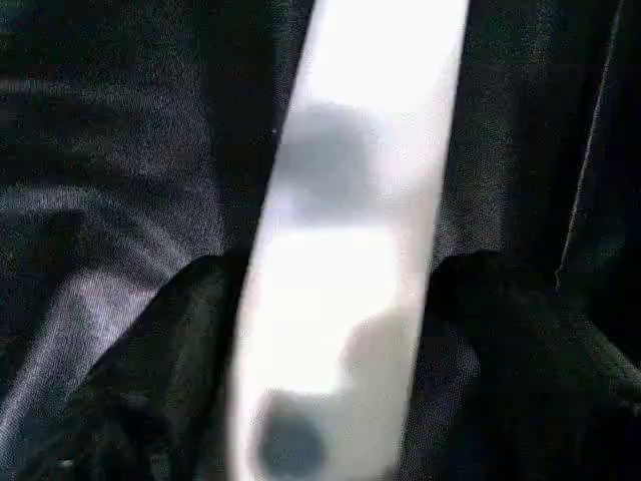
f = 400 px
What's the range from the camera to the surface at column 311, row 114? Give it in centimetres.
8.7 cm

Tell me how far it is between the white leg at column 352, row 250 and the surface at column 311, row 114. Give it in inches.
1.2 in

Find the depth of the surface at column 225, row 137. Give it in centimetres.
11.5 cm

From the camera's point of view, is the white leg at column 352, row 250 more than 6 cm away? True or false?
true

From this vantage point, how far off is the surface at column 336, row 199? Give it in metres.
0.084 m

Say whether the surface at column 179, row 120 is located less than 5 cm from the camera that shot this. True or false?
false

